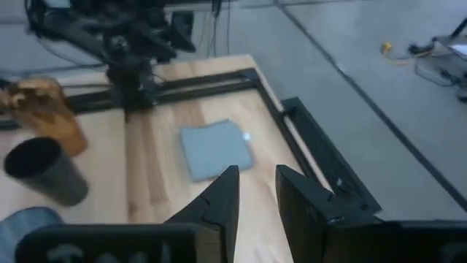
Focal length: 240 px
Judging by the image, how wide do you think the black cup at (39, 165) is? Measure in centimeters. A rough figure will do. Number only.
8
